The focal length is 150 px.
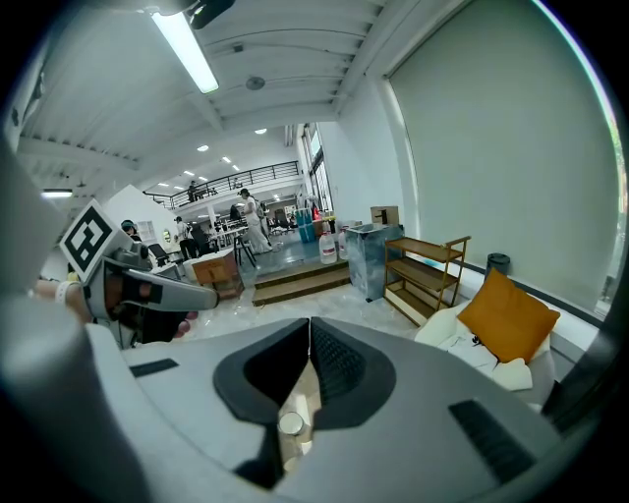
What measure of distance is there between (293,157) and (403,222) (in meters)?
5.76

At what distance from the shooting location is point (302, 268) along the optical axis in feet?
7.83

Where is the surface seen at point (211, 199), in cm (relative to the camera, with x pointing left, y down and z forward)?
(431.9, -200.9, 540.4)

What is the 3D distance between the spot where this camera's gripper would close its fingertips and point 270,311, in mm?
1882

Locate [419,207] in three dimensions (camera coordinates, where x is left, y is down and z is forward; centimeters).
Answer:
(-116.1, -43.8, 141.3)

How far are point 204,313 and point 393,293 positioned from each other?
256.8cm

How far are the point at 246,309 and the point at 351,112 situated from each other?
3201 mm

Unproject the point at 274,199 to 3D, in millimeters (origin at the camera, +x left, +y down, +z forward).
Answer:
(1629, -1971, 5891)

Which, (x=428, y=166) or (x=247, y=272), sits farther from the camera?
(x=247, y=272)

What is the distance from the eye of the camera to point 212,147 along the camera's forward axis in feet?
15.39

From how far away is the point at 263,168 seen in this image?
547.3 centimetres

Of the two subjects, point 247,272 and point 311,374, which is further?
point 247,272

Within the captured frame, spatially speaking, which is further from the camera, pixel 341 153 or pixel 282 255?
pixel 282 255

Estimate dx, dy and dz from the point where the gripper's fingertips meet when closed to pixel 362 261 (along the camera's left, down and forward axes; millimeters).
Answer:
(-518, 100, 1420)

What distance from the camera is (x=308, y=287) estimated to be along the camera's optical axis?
2.00m

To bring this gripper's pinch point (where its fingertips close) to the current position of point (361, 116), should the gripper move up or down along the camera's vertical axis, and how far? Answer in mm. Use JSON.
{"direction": "up", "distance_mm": 1790}

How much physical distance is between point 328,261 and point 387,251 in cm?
110.7

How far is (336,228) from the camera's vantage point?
2.73 metres

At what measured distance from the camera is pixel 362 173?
199.9cm

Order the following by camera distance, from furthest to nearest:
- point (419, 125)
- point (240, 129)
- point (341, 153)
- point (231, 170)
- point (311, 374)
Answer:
point (231, 170), point (341, 153), point (240, 129), point (419, 125), point (311, 374)

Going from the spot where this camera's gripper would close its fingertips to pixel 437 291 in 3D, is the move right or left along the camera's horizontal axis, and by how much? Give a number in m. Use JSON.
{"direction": "right", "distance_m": 0.872}

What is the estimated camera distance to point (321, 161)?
4.49 metres

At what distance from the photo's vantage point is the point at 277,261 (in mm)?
2827

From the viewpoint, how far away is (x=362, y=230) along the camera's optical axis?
1794 millimetres

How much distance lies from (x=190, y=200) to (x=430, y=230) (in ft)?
26.04

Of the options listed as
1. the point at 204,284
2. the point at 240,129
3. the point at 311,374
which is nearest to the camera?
the point at 311,374

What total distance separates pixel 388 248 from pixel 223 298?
260.6 centimetres
